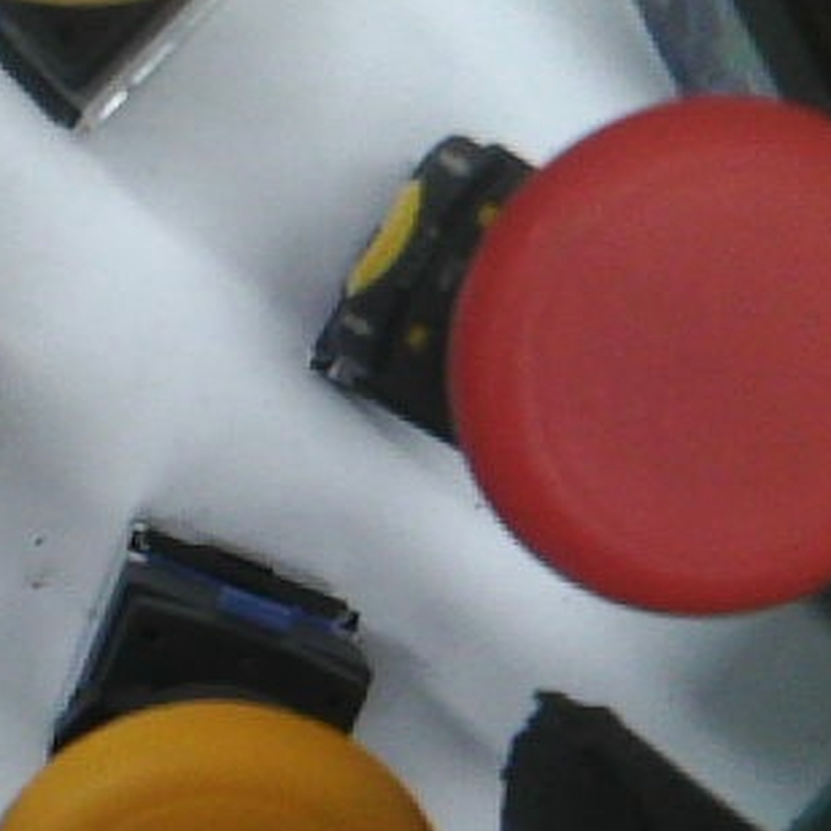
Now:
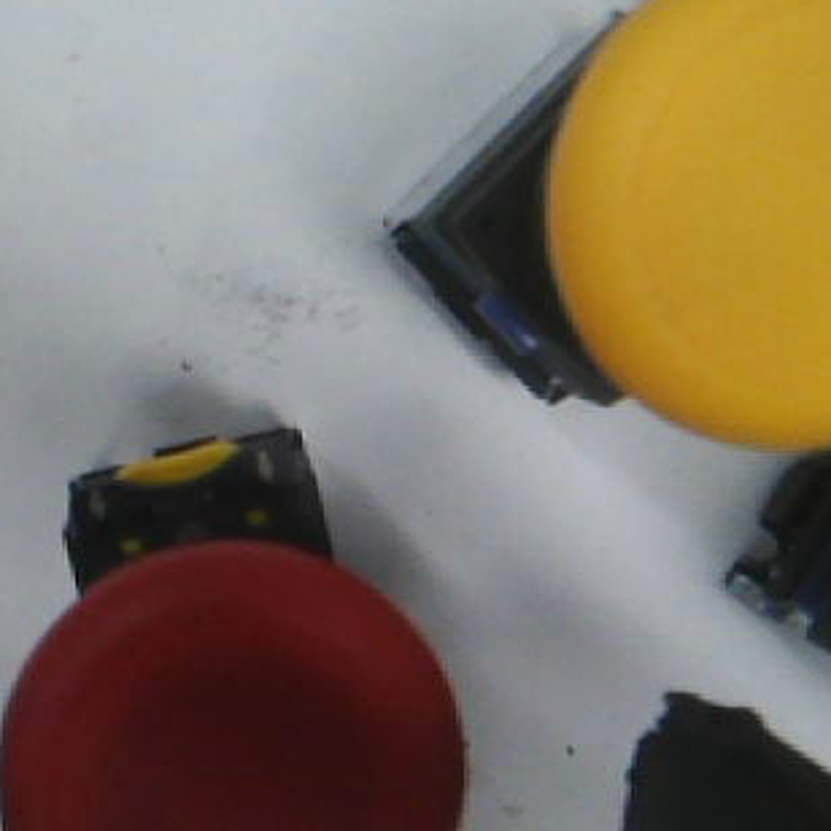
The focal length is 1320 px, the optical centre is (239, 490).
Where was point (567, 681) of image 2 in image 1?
[147, 468]
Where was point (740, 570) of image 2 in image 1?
[317, 341]
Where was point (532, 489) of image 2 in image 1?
[98, 256]
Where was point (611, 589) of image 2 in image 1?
[189, 367]
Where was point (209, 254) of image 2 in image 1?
out of view
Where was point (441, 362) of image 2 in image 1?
out of view
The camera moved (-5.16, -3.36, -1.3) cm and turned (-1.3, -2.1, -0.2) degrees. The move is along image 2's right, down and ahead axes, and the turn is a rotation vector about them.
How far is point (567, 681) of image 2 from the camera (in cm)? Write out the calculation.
Same point in image 1: (147, 468)
Lens distortion: small
Without the rotation = (147, 468) rotated by (1.3, 2.1, 0.2) degrees = (196, 438)
Disparity in x = 196 - 567 = -371 px
Pixels from centre = 196 - 239 = -43 px
Depth = (focal length * move right - pixels from centre * move ahead) / disparity = (1320 * (-5.16) - (-43) * (-1.3)) / (-371) = (-6811.2 - 55.9) / (-371) = -6867.1 / (-371) = 18.5 cm
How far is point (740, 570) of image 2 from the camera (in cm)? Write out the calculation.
Same point in image 1: (317, 341)
Lens distortion: small
Without the rotation = (317, 341) rotated by (1.3, 2.1, 0.2) degrees = (367, 310)
Disparity in x = 367 - 740 = -373 px
Pixels from centre = 367 - 239 = 128 px
Depth = (focal length * move right - pixels from centre * move ahead) / disparity = (1320 * (-5.16) - 128 * (-1.3)) / (-373) = (-6811.2 - (-166.4)) / (-373) = -6644.8 / (-373) = 17.8 cm
